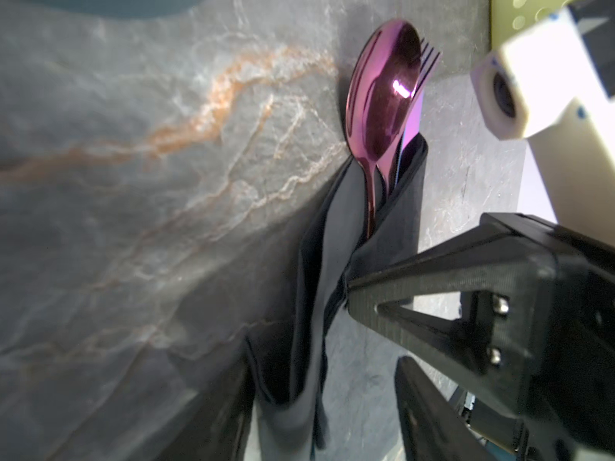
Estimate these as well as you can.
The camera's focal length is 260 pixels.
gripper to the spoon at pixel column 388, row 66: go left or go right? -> right
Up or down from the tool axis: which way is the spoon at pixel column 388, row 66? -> Up.
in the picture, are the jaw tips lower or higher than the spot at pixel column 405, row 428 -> Higher.
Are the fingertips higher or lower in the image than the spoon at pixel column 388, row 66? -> Lower.
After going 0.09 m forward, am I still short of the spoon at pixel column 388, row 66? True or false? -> False.
